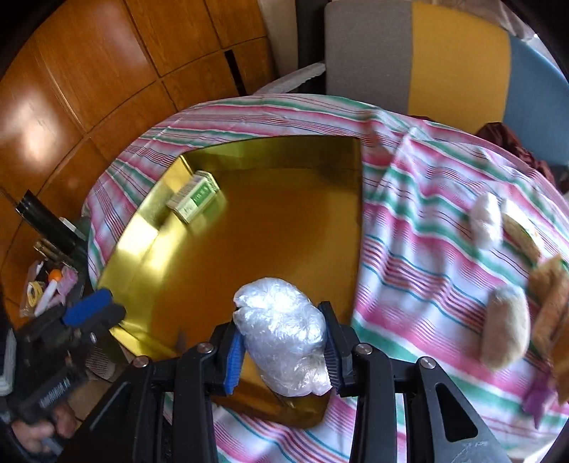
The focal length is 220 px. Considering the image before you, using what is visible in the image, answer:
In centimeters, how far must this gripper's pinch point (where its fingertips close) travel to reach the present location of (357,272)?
9.3

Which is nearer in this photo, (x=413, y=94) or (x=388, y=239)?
(x=388, y=239)

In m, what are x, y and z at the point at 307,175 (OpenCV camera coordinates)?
(0.032, -0.097, 0.274)

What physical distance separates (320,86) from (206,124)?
632 millimetres

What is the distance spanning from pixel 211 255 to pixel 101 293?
131 millimetres

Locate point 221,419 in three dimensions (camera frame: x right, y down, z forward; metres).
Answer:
(-0.055, 0.150, 0.145)

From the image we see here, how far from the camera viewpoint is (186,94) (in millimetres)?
751

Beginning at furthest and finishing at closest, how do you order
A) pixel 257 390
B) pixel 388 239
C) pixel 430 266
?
1. pixel 388 239
2. pixel 430 266
3. pixel 257 390

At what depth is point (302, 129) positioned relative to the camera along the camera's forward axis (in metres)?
0.34

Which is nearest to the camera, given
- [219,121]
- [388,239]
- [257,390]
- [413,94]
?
[257,390]

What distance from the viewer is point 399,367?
0.07 m

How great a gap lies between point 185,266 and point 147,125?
837mm

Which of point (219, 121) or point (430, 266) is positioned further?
point (219, 121)

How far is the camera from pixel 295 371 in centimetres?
8.7

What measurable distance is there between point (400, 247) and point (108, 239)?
473 mm

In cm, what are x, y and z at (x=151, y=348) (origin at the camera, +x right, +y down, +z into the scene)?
(-14.1, 10.5, 18.5)

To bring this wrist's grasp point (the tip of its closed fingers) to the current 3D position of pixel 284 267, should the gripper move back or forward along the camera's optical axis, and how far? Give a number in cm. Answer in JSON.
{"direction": "forward", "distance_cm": 8.4}

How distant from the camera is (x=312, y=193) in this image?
255 mm

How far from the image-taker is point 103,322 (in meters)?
0.12

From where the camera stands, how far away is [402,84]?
0.55 m

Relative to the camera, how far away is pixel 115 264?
0.22 m

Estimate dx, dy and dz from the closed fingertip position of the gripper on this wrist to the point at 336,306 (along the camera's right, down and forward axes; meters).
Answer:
(0.046, 0.012, 0.052)

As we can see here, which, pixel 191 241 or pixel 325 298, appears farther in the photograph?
pixel 191 241

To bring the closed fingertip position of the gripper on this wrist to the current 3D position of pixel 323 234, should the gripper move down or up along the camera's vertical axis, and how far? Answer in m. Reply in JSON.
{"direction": "up", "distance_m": 0.052}

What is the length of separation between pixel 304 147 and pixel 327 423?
0.29 metres

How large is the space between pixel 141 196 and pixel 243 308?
0.40 meters

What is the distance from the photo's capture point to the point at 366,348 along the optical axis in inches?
2.89
